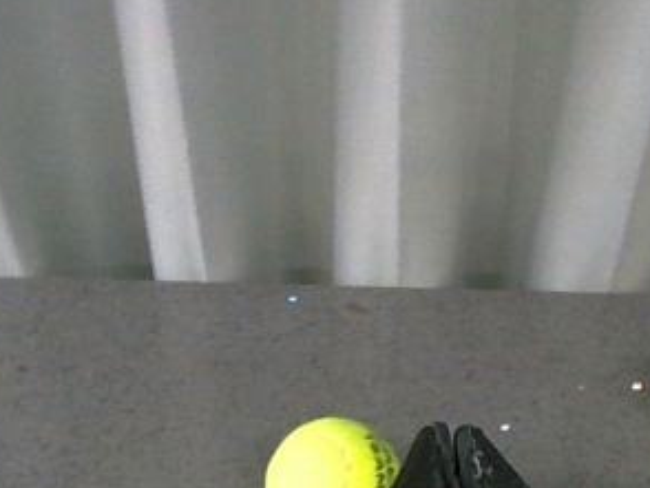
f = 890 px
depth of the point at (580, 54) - 549mm
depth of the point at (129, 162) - 619mm
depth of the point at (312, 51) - 567mm
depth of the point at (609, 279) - 628mm
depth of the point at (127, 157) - 617mm
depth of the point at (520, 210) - 626mm
